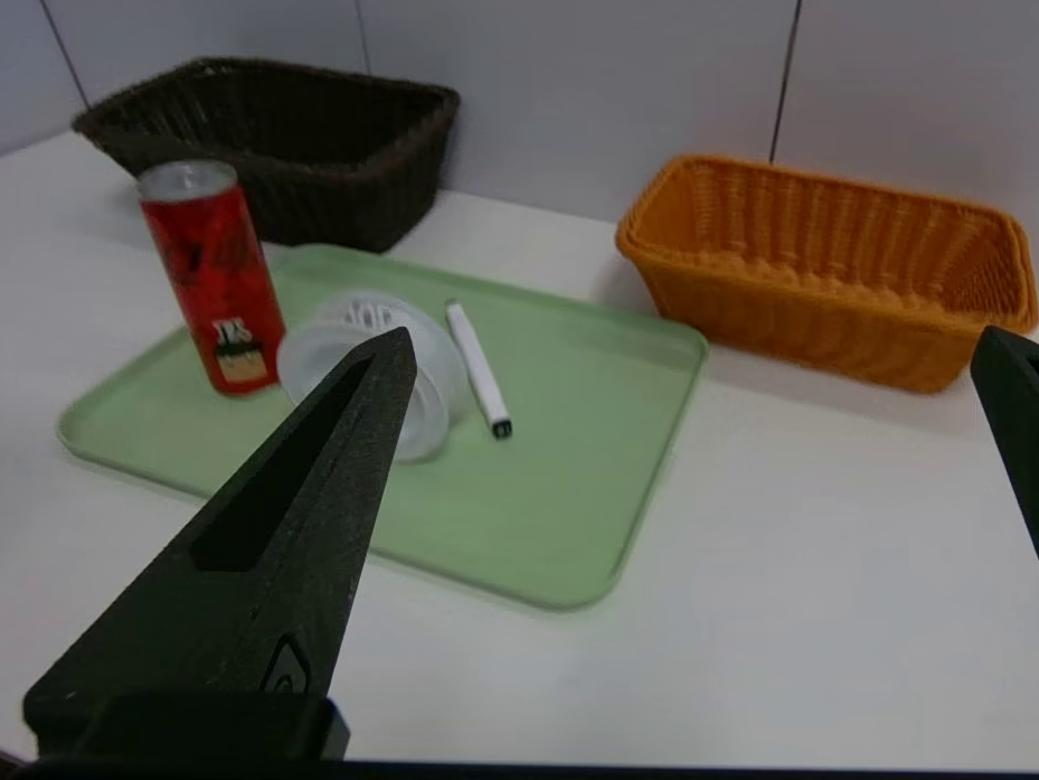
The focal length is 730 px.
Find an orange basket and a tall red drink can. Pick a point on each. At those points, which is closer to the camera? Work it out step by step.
Orange basket: at (809, 235), depth ≈ 63.6 cm
Tall red drink can: at (192, 199), depth ≈ 40.1 cm
Depths: 40.1 < 63.6
Answer: tall red drink can
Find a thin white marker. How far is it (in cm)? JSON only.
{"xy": [481, 375], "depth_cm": 50.3}
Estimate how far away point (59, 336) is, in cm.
53.3
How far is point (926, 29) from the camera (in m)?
0.537
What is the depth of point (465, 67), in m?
0.676
